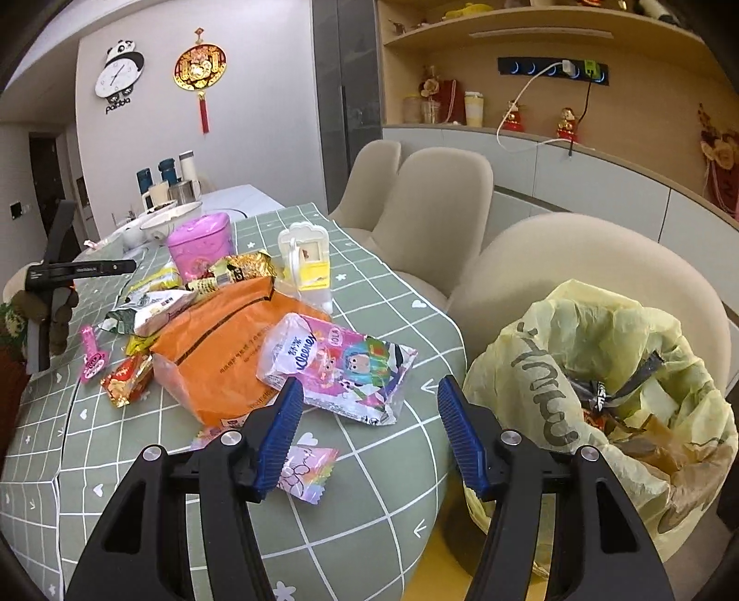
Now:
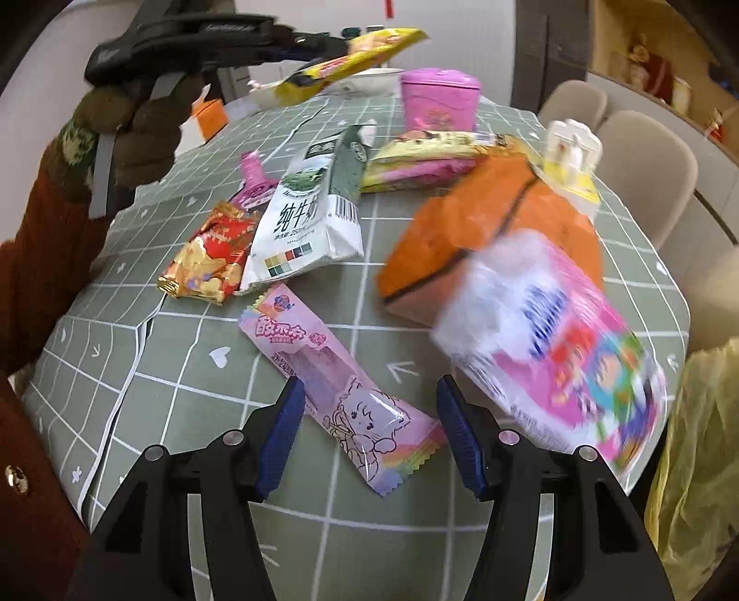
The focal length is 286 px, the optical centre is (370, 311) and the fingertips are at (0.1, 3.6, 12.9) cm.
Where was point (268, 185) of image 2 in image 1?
[98, 356]
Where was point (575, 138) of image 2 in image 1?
[292, 243]
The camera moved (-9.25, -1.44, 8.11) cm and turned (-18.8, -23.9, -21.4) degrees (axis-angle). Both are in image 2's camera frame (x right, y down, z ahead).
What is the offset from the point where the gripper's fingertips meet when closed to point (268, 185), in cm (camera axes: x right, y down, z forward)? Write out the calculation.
Same point in image 1: (98, 356)
Lens distortion: too large to triangulate
Depth by eye ≈ 22.3 cm
Right of the camera ≈ -8.9 cm
Down from the camera ≈ -11.0 cm
Offset = (right, down, depth) - fingertips = (-8.9, -11.0, 22.3) - (0.1, 3.6, 12.9) = (-9.0, -14.6, 9.4) cm
Between the fingers? no
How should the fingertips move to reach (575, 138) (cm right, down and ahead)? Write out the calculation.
Same point in image 1: (292, 243)
Lens distortion: too large to triangulate
Depth by eye ≈ 15.7 cm
Right of the camera ≈ 16.9 cm
Down from the camera ≈ -14.2 cm
Offset = (right, down, depth) - fingertips = (16.9, -14.2, 15.7) - (0.1, 3.6, 12.9) = (16.8, -17.8, 2.8) cm
Between the fingers? no
